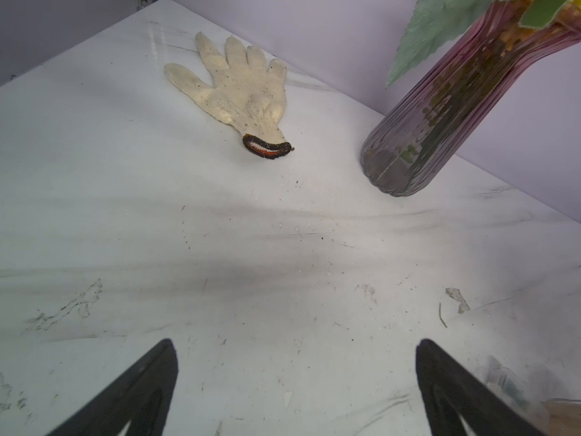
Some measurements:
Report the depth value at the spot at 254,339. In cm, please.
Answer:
Depth: 20.3 centimetres.
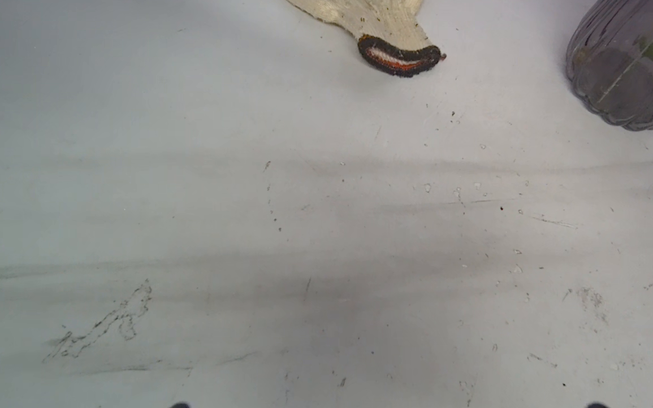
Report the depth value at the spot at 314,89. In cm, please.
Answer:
Depth: 25.7 centimetres.
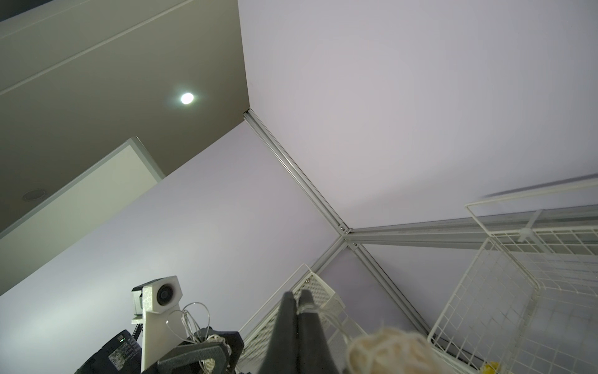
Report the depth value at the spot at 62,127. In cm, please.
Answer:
Depth: 132.5 centimetres.
